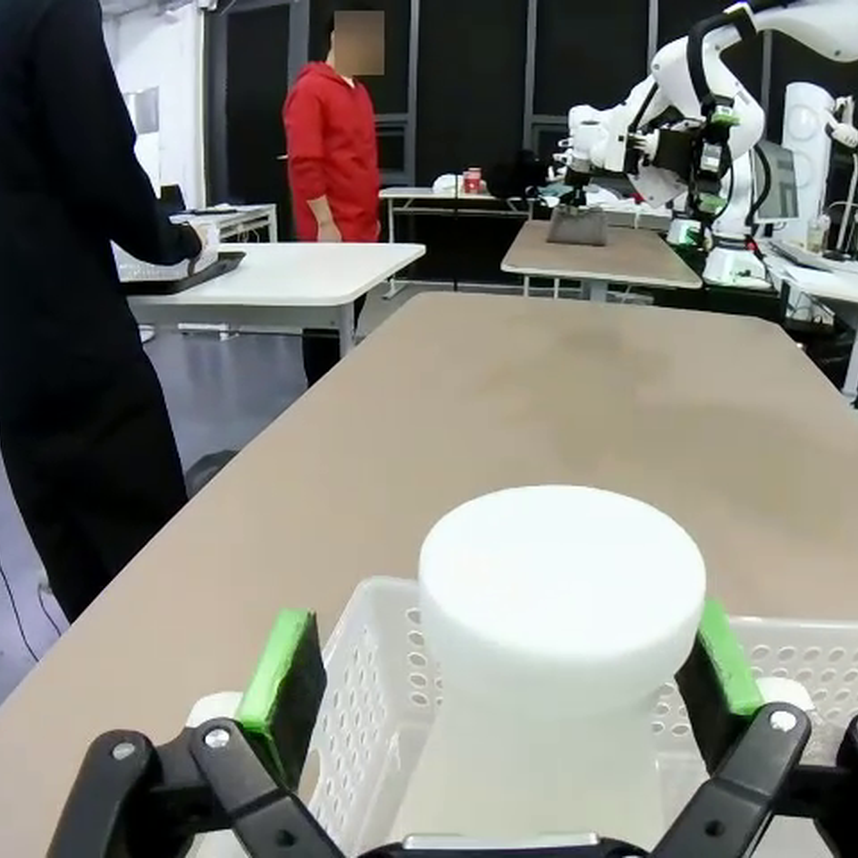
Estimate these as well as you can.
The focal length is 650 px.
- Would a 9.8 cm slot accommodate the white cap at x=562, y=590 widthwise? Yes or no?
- yes
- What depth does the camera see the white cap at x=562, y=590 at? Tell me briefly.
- Somewhere near 10.2 cm.
